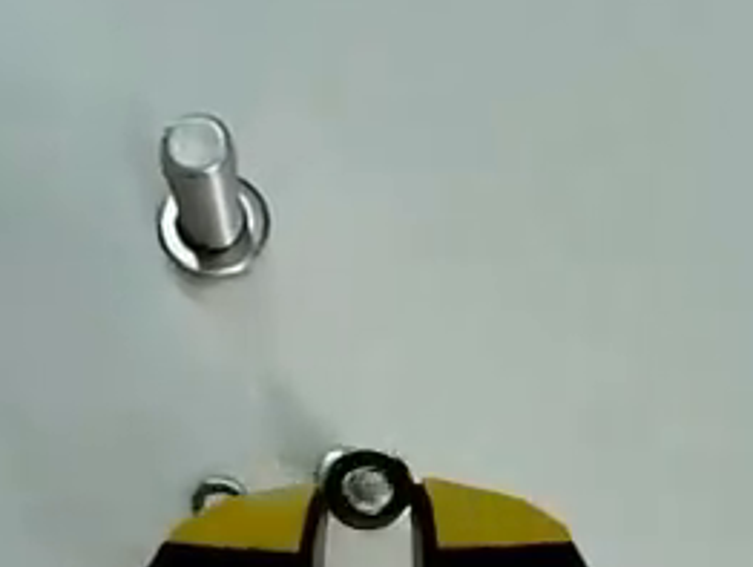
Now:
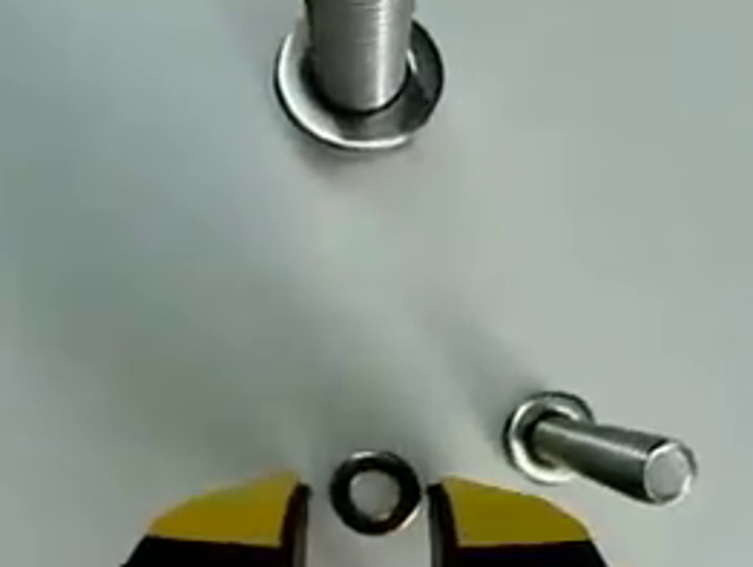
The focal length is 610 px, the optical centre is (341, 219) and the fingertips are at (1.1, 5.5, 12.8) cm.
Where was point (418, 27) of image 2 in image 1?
[256, 190]
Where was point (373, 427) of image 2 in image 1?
[233, 475]
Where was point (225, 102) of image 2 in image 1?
[125, 231]
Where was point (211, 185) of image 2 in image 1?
[114, 295]
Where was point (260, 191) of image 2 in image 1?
[147, 303]
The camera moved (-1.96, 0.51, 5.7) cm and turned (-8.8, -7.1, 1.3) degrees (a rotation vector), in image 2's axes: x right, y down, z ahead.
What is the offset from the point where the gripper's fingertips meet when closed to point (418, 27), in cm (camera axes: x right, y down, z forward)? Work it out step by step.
In image 1: (256, 190)
Lens distortion: small
Without the rotation = (256, 190) rotated by (8.8, 7.1, -1.3) degrees = (330, 96)
Shift in x = 330 - 418 = -88 px
Pixels from centre = 330 - 341 = -11 px
Depth = (focal length * move right - pixels from centre * move ahead) / shift = (610 * (-1.96) - (-11) * 5.7) / (-88) = (-1195.6 - (-62.7)) / (-88) = -1132.9 / (-88) = 12.9 cm
Right of the camera ~ 1.7 cm
Down from the camera ~ -4.3 cm
From the fingertips = (right, down, depth) - fingertips = (1.7, -4.3, 12.9) - (1.1, 5.5, 12.8) = (0.6, -9.8, 0.1) cm
Between the fingers? no
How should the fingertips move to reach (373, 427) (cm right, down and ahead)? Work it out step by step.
In image 1: (233, 475)
Lens distortion: too large to triangulate
Depth by eye ~ 12.9 cm
Right of the camera ~ 0.7 cm
Down from the camera ~ 4.6 cm
From the fingertips = (right, down, depth) - fingertips = (0.7, 4.6, 12.9) - (1.1, 5.5, 12.8) = (-0.4, -0.9, 0.1) cm
Between the fingers? yes
